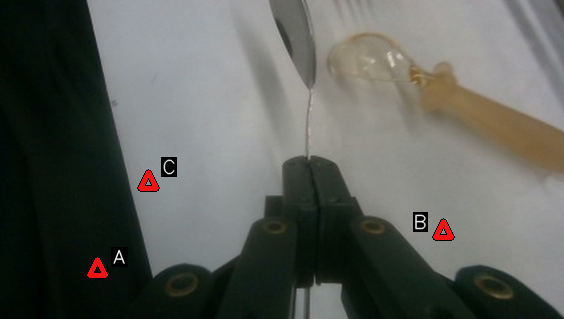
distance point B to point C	0.142 m.
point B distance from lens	0.137 m.
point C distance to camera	0.136 m.
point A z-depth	0.128 m.
